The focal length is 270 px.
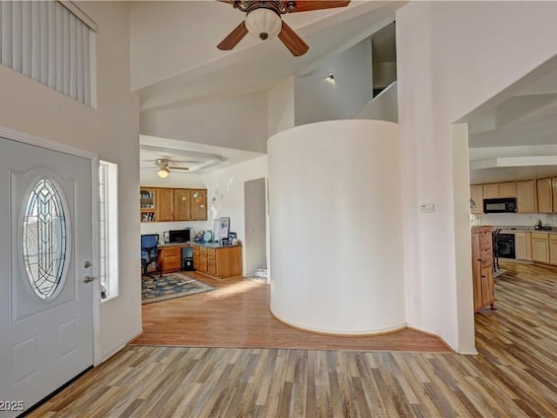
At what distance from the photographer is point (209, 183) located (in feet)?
27.2

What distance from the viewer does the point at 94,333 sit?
286cm

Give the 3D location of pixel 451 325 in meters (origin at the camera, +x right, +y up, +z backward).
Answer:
(1.94, -1.31, -3.03)

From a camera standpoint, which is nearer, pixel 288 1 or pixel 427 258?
pixel 288 1

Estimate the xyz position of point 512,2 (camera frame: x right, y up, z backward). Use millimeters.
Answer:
(1760, 1556, -2023)

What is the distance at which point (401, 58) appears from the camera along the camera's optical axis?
369 centimetres

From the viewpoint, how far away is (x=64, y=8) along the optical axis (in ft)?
8.77

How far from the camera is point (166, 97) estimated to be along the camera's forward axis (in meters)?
4.09

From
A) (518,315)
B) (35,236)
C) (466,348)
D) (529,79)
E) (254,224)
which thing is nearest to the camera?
(529,79)

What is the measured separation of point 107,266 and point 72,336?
79 centimetres

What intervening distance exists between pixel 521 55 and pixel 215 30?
3.00 m

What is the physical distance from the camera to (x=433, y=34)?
10.5 feet

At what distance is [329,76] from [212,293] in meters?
5.22

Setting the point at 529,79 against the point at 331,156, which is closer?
the point at 529,79

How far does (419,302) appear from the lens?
3460mm

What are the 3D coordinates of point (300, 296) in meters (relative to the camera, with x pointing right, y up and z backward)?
(0.30, -1.17, -3.67)

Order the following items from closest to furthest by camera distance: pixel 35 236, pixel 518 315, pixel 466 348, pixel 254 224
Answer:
pixel 35 236
pixel 466 348
pixel 518 315
pixel 254 224

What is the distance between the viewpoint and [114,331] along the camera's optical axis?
10.3 ft

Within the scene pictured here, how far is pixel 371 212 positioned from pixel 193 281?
180 inches

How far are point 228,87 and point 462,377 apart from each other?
490 cm

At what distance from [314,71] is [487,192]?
663cm

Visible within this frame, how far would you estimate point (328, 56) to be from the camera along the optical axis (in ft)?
15.8

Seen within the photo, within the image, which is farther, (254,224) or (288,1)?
(254,224)
